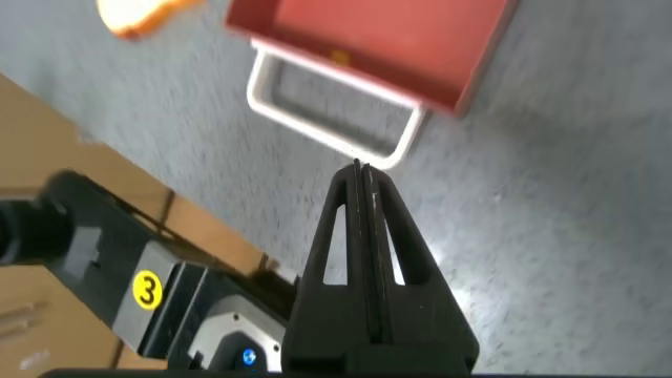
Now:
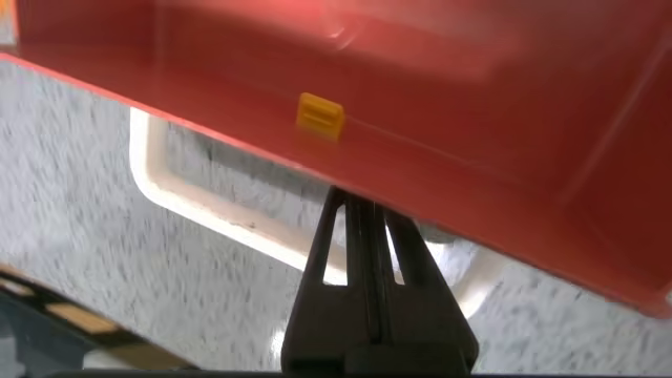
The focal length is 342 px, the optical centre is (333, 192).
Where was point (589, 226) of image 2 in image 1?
[462, 101]
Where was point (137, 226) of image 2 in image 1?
[223, 127]
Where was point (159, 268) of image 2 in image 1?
[229, 155]
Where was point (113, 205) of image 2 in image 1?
[213, 114]
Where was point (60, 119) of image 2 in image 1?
[199, 62]
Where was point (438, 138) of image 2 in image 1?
[399, 70]
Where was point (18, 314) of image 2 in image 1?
[110, 212]
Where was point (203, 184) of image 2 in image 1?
[271, 98]
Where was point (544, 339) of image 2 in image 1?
[451, 192]
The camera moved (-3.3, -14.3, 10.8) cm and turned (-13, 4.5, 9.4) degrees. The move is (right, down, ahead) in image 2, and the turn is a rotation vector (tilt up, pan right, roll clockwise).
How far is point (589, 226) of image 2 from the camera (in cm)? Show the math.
Same point in image 1: (462, 101)
Lens distortion: small
With the camera's turn undone = (462, 101) rotated by (13, -4.5, -9.4) degrees = (419, -5)
Disparity in y = -5 − 226 = -231 px
Pixels from centre = -5 − 192 = -197 px
Depth = (focal length × move down − pixels from centre × move ahead) ÷ disparity = (342 × (-14.3) − (-197) × 10.8) ÷ (-231) = (-4890.6 − (-2127.6)) ÷ (-231) = -2763 ÷ (-231) = 12.0 cm
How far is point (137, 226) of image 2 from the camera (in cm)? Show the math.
Same point in image 1: (223, 127)
Lens distortion: small
With the camera's turn undone = (223, 127) rotated by (13, -4.5, -9.4) degrees = (167, 62)
Disparity in y = 62 − 226 = -164 px
Pixels from centre = 62 − 192 = -130 px
Depth = (focal length × move down − pixels from centre × move ahead) ÷ disparity = (342 × (-14.3) − (-130) × 10.8) ÷ (-164) = (-4890.6 − (-1404)) ÷ (-164) = -3486.6 ÷ (-164) = 21.3 cm
